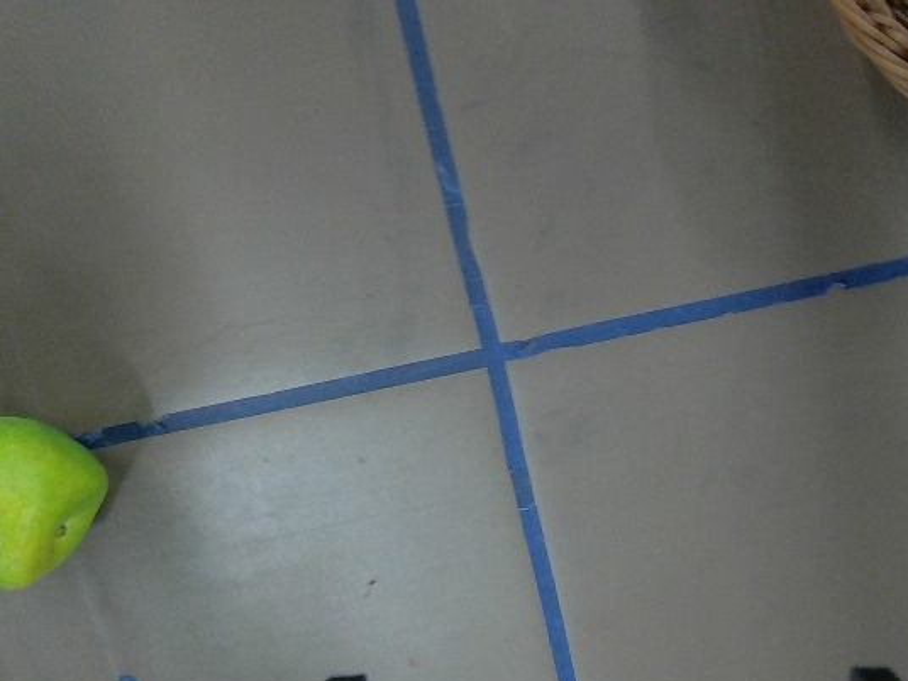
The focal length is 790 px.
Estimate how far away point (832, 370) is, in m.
0.404
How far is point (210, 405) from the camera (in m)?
0.411
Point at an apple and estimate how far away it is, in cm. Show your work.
Pixel: (55, 483)
Edges: (54, 429), (54, 568)
Size in pixels = 568 − 429 = 139 px
Real size ≈ 6.8 cm
Depth = focal length × real size / size in pixels = 790 × 6.8 / 139 = 38.6 cm
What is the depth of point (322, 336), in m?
0.401
